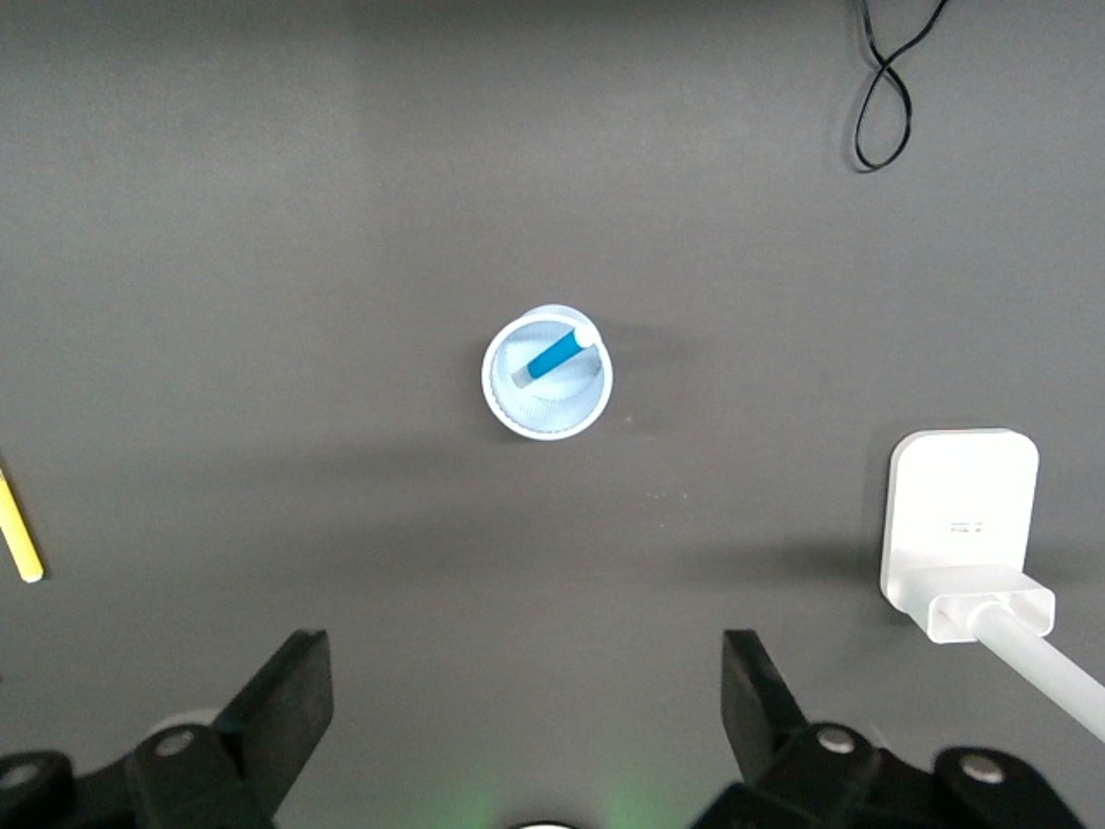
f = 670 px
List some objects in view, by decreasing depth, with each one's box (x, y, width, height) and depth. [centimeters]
yellow stick: [0, 470, 43, 112], 59.9 cm
white cup: [482, 304, 131, 136], 53.8 cm
black cable: [853, 0, 95, 173], 50.1 cm
blue marker: [513, 326, 86, 61], 45.7 cm

